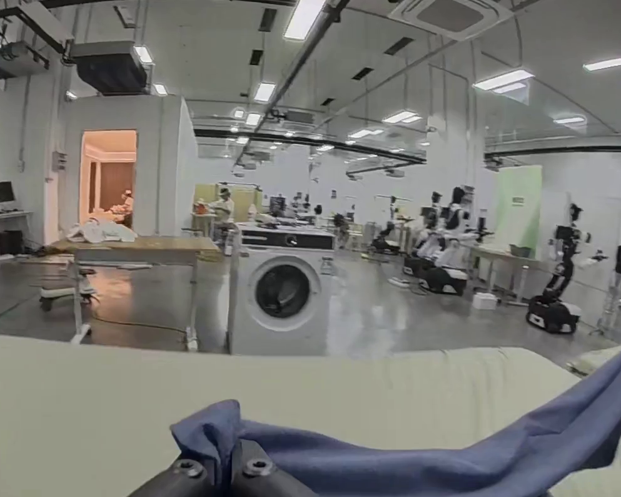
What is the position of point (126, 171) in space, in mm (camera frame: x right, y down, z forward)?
(-3602, -1636, 6355)

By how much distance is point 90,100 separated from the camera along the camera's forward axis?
18.608 ft

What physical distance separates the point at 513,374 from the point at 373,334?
2.094 m

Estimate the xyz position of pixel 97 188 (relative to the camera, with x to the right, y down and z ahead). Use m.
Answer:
(-4.236, -1.334, 6.248)

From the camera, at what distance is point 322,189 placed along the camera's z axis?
26.881 feet

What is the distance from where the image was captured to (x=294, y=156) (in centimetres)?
797.9

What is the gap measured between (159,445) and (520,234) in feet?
19.263

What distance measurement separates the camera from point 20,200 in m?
4.814

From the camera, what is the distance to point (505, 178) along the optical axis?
5600 mm

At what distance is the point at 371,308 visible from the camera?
13.047 feet

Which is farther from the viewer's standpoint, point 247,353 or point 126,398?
point 247,353

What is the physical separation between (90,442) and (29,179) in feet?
21.445

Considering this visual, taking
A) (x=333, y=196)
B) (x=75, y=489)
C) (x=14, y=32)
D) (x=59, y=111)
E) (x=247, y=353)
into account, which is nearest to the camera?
(x=75, y=489)

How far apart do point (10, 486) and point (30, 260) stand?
5.477 meters

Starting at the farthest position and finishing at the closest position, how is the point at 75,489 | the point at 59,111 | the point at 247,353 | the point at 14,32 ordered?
the point at 59,111 → the point at 14,32 → the point at 247,353 → the point at 75,489

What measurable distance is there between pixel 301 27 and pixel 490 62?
547.6 cm

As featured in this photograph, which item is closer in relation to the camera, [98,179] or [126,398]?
[126,398]

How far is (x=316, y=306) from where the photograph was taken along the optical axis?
2.226m

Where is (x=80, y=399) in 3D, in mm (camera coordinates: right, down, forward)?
(-457, 307, 567)

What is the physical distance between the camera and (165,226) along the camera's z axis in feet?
21.111

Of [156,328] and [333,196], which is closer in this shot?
[156,328]

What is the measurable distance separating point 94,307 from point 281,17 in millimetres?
7076

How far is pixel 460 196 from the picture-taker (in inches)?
201.79
